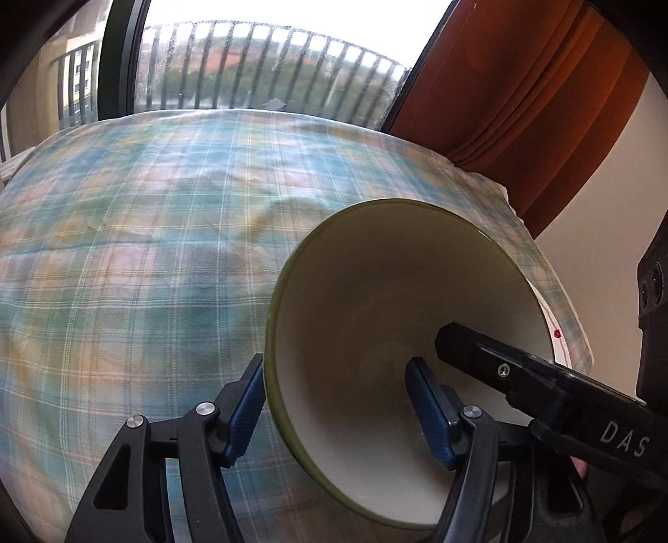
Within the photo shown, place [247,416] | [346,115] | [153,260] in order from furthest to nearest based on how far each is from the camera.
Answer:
[346,115] → [153,260] → [247,416]

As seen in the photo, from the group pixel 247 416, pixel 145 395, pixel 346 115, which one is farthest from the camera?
pixel 346 115

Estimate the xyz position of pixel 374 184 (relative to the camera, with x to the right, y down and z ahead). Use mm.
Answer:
(53, -151, 336)

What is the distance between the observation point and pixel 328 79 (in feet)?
1.556

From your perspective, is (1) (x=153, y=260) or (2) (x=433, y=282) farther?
(1) (x=153, y=260)

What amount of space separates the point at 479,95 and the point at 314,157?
43.3 centimetres

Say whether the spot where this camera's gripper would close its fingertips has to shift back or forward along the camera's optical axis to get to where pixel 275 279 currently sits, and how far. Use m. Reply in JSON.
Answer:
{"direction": "forward", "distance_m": 0.058}

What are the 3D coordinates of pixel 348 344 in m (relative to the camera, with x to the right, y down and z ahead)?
(0.006, 0.025, 0.118)

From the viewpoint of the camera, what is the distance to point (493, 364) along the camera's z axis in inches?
3.23

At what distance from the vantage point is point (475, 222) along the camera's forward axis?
40.1 cm

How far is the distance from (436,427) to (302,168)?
0.310 metres

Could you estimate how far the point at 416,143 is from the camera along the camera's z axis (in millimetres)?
526

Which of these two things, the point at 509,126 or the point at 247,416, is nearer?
the point at 247,416

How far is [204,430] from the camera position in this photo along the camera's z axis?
0.202 feet

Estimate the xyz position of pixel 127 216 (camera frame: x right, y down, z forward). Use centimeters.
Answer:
(-18.8, -6.8, 16.6)

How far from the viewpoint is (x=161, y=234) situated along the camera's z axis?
17.1 cm

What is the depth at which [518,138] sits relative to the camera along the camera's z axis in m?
0.470

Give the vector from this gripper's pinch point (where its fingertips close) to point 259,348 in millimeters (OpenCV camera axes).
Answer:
(-48, 1, 25)

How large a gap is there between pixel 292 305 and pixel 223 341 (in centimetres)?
9.1

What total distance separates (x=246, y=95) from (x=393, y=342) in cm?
65.3

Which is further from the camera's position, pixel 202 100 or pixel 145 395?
pixel 202 100

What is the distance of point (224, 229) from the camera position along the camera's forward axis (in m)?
0.197

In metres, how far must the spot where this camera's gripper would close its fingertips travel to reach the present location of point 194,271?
0.120

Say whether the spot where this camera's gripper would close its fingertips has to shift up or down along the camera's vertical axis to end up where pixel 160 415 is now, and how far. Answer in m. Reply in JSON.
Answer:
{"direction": "down", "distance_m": 0.035}

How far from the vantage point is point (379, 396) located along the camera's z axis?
117 mm

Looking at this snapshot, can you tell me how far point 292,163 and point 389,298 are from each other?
0.251m

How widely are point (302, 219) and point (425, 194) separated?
0.249 metres
